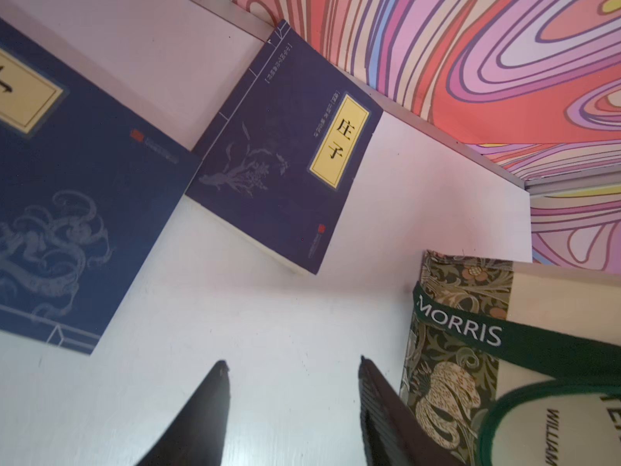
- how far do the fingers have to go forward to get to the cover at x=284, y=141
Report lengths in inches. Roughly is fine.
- Still 7 inches.
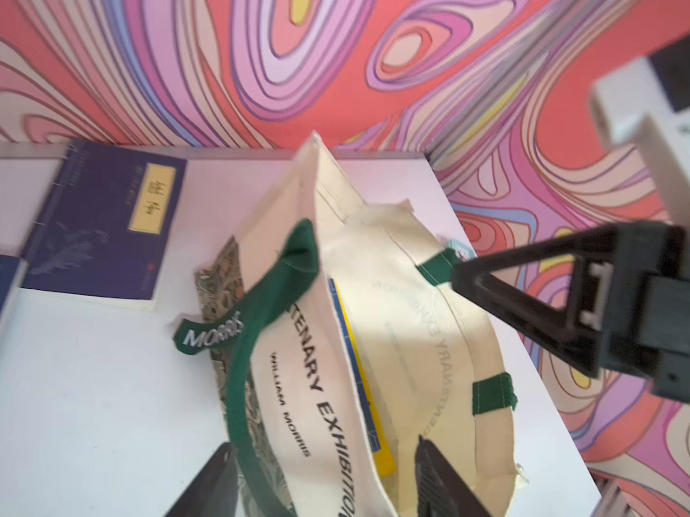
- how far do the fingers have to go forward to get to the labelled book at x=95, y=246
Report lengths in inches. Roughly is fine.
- Still 10 inches.
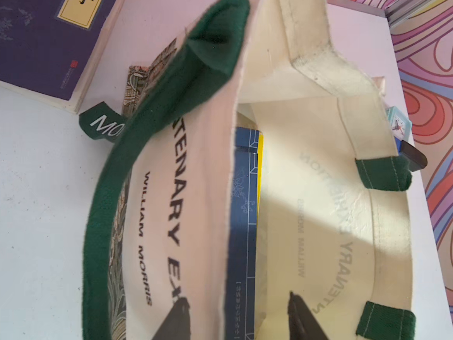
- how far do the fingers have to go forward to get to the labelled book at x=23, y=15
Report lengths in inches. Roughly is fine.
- Still 9 inches.
